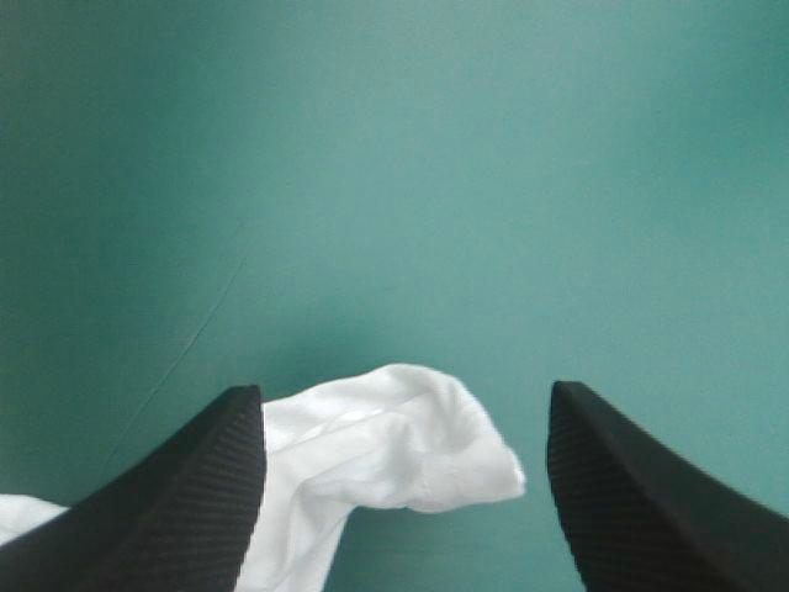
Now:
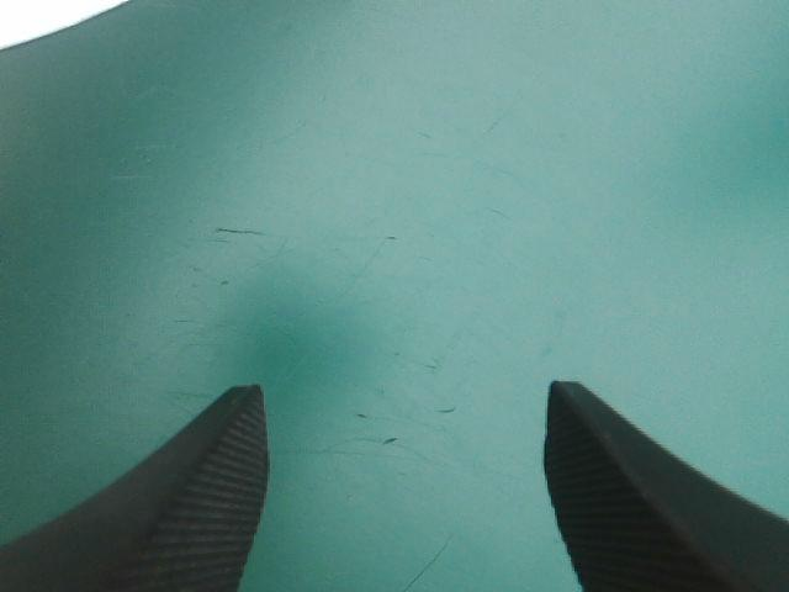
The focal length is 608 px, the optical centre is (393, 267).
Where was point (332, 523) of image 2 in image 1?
out of view
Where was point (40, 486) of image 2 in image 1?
out of view
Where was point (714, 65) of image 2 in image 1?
[594, 379]
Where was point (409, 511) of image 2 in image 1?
out of view
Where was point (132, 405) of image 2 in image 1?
out of view
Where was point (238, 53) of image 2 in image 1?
out of view
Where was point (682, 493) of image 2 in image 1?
on the gripper
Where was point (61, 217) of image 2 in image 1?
out of view
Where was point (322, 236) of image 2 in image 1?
out of view
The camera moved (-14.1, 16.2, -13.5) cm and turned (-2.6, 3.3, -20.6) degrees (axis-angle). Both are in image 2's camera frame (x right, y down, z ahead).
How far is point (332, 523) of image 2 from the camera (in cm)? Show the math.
Same point in image 1: out of view, so can't triangulate
Depth by eye ≈ 30.1 cm
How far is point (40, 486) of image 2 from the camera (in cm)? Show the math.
Same point in image 1: out of view, so can't triangulate
Depth by eye ≈ 27.6 cm
